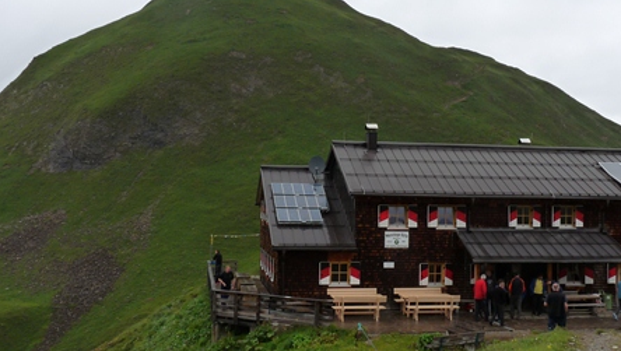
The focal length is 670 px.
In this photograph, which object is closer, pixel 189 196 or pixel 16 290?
pixel 16 290

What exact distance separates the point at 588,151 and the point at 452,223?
1071 cm

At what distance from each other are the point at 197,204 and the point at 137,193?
28.4 ft

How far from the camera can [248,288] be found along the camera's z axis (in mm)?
34936

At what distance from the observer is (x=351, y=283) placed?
30.2 m

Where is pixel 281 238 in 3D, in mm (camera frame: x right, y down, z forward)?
(-1232, 2736, 29372)

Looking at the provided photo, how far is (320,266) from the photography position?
30.1 meters

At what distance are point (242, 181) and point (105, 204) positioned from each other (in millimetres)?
14586

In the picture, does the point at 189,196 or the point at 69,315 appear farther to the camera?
the point at 189,196

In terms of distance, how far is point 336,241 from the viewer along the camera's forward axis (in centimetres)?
2984

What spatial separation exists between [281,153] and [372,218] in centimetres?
4704

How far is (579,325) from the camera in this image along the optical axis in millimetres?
26830

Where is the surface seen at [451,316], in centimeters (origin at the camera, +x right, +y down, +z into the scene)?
(577, 580, 2738)

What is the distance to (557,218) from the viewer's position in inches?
1249

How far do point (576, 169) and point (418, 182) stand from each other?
893 centimetres

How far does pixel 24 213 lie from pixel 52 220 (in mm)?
4205

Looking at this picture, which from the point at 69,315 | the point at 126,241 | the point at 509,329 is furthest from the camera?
the point at 126,241

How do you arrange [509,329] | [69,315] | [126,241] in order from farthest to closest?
[126,241] > [69,315] > [509,329]

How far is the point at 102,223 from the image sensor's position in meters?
68.9

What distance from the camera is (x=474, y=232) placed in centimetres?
3098

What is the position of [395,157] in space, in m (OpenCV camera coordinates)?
(4.29, -0.92, 33.88)

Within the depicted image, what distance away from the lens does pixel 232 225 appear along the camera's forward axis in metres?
63.7
